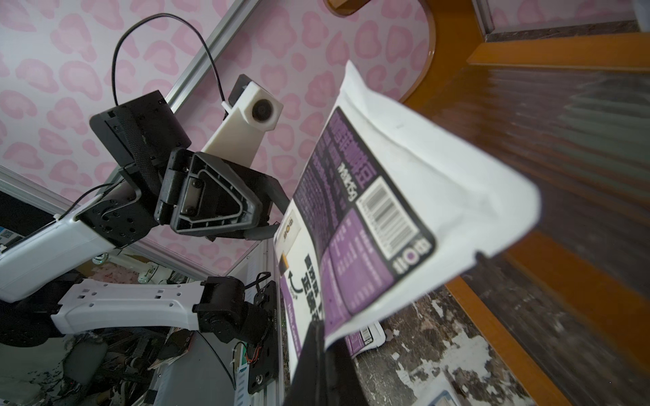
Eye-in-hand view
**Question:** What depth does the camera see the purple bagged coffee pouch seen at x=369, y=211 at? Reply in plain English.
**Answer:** 7.5 cm.

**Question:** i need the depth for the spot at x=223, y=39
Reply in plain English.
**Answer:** Estimated at 46.1 cm.

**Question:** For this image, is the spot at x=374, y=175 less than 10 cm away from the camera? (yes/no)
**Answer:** Yes

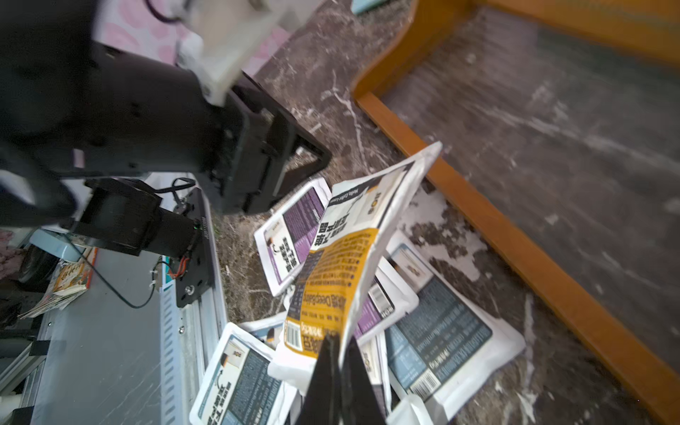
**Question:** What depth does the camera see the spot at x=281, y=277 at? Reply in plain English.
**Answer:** 27.9 cm.

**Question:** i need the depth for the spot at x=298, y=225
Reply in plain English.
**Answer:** Estimated at 29.3 cm.

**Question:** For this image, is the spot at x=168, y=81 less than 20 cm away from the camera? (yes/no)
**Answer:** Yes

